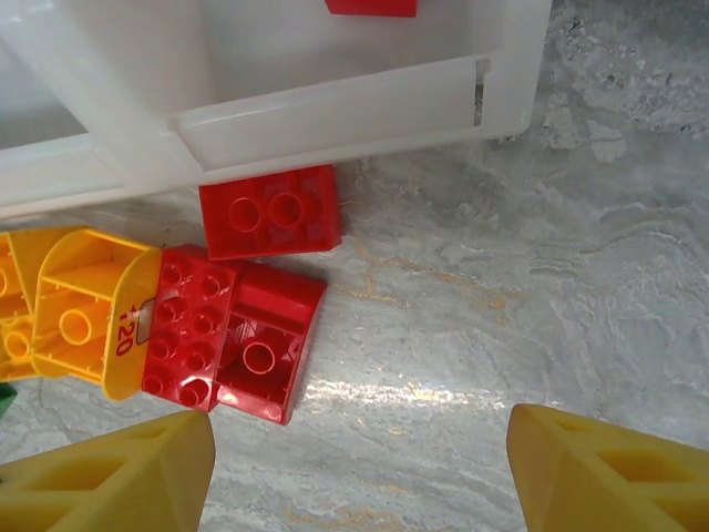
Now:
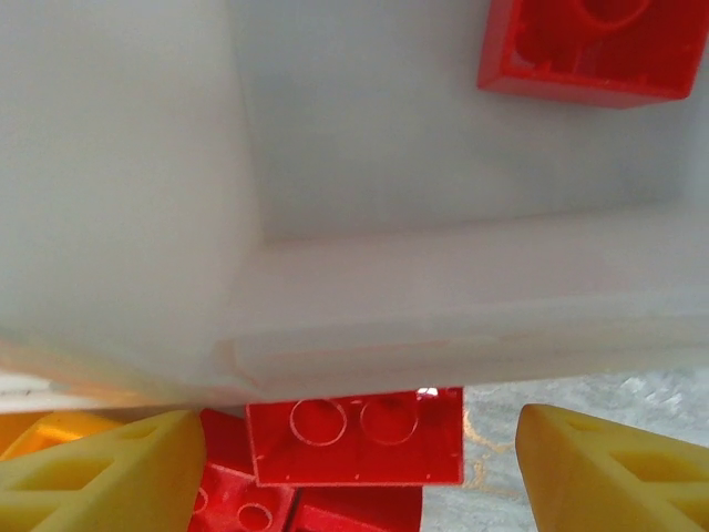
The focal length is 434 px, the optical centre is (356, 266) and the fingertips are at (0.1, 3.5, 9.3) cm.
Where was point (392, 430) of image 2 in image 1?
[289, 218]
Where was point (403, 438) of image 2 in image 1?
[295, 222]
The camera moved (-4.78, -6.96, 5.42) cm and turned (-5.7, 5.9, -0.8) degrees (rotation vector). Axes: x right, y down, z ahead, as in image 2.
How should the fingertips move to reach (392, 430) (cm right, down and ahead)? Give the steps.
Match in image 1: (289, 218)
Lens distortion: small
Without the rotation = (289, 218) rotated by (5.7, -5.9, 0.8) degrees = (242, 171)
Disparity in y = 171 - 430 = -259 px
Pixels from centre = 171 - 266 = -95 px
Depth = (focal length × move down - pixels from centre × move ahead) / disparity = (434 × (-6.96) - (-95) × 5.42) / (-259) = (-3020.64 - (-514.9)) / (-259) = -2505.74 / (-259) = 9.7 cm
Right of the camera = (x - centre x) × depth / focal length = (392 - 356) × 9.7 / 434 = 0.8 cm
Down from the camera = (y - centre y) × depth / focal length = (430 - 266) × 9.7 / 434 = 3.7 cm
Offset = (right, down, depth) - fingertips = (0.8, 3.7, 9.7) - (0.1, 3.5, 9.3) = (0.7, 0.2, 0.4) cm
Is that point where the fingertips would close? yes
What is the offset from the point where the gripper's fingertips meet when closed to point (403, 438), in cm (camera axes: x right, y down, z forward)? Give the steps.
Match in image 1: (295, 222)
Lens distortion: small
Without the rotation = (295, 222) rotated by (5.7, -5.9, 0.8) degrees = (248, 175)
Disparity in y = 175 - 438 = -263 px
Pixels from centre = 175 - 266 = -91 px
Depth = (focal length × move down - pixels from centre × move ahead) / disparity = (434 × (-6.96) - (-91) × 5.42) / (-263) = (-3020.64 - (-493.22)) / (-263) = -2527.42 / (-263) = 9.6 cm
Right of the camera = (x - centre x) × depth / focal length = (403 - 356) × 9.6 / 434 = 1.0 cm
Down from the camera = (y - centre y) × depth / focal length = (438 - 266) × 9.6 / 434 = 3.8 cm
Offset = (right, down, depth) - fingertips = (1.0, 3.8, 9.6) - (0.1, 3.5, 9.3) = (0.9, 0.3, 0.3) cm
Is that point where the fingertips would close? yes
